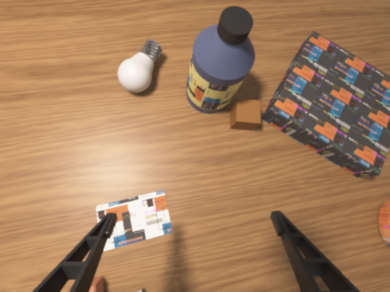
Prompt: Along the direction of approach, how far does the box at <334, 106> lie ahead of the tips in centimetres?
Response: 18.6

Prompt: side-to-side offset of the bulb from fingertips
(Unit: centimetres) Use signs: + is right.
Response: -6.7

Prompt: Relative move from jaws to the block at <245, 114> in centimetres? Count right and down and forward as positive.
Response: [+7.0, -0.6, +16.7]

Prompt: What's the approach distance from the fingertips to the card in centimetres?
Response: 8.9

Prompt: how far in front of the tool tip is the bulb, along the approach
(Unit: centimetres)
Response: 18.4

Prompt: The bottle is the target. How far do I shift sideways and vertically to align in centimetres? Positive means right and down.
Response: [+2.7, -7.9]

